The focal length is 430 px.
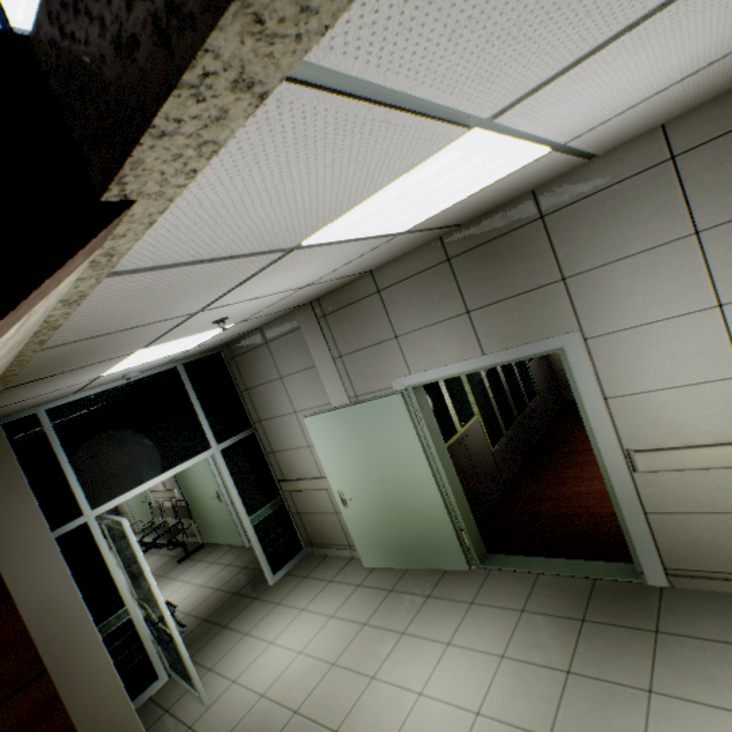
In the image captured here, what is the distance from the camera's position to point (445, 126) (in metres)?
1.31

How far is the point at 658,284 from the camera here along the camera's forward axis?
296cm

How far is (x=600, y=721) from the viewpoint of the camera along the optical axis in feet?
8.96

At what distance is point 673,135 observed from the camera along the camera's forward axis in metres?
2.68

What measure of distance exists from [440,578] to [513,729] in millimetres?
1812

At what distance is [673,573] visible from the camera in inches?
137

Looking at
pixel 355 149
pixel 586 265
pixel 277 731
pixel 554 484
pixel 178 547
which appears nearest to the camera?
pixel 355 149

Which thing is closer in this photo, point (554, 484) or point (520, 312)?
point (520, 312)

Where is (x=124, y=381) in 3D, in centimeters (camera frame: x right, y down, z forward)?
(-288, 18, 508)

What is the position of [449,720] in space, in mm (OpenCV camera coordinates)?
(586, 2517, 3098)

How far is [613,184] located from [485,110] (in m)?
2.12

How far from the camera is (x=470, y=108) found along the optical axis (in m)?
1.26

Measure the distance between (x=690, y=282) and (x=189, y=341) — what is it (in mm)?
3949

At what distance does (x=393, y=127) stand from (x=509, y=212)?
2483 mm

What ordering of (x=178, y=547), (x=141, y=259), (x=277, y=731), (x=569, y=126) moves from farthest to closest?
(x=178, y=547), (x=277, y=731), (x=569, y=126), (x=141, y=259)

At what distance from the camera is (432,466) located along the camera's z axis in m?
4.53

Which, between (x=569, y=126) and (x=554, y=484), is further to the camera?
(x=554, y=484)

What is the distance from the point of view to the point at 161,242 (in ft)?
4.32

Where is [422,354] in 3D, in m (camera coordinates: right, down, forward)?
(0.54, -0.12, 4.23)

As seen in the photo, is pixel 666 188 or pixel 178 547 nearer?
pixel 666 188

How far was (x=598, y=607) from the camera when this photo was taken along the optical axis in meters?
3.57

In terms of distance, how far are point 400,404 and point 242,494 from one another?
2.86 metres

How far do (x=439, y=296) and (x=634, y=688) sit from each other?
10.2ft
